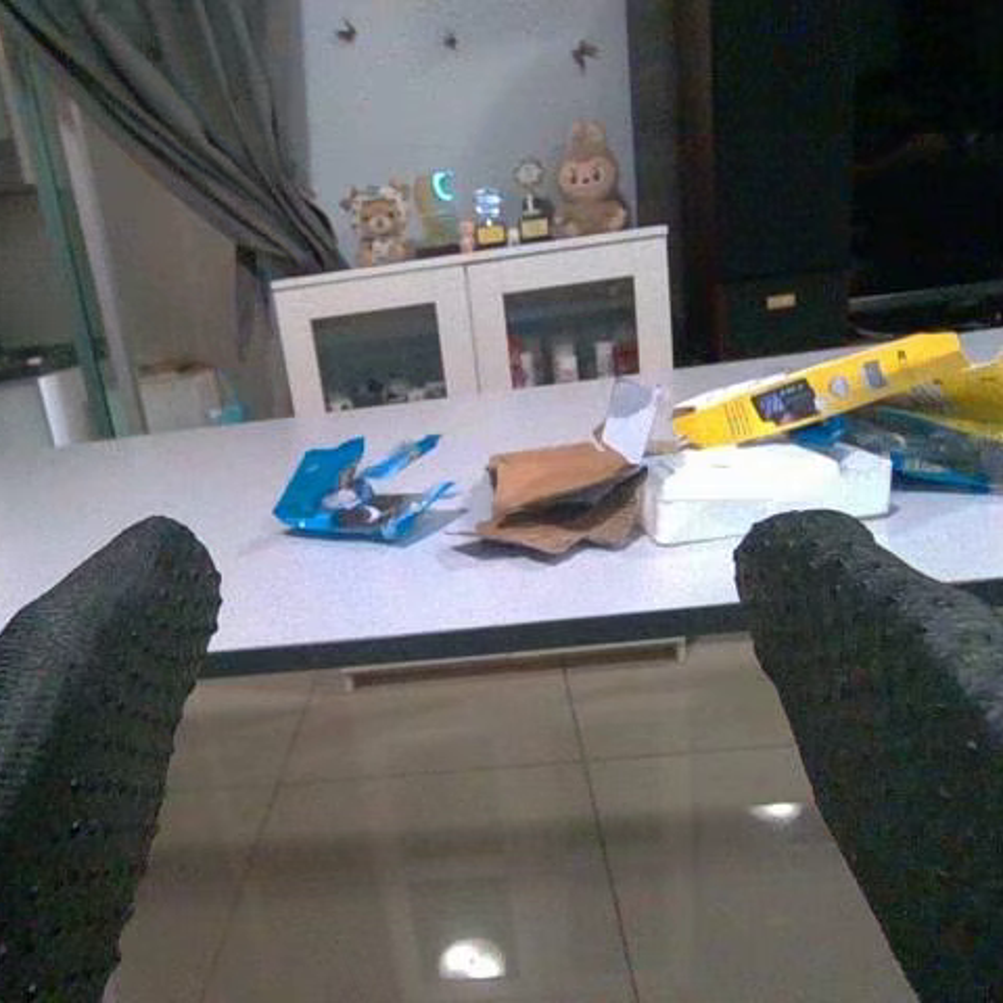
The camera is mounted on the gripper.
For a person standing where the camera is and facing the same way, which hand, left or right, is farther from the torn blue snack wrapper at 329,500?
right
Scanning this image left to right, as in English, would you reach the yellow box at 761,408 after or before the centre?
after
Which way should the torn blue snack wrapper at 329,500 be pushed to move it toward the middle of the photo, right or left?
right
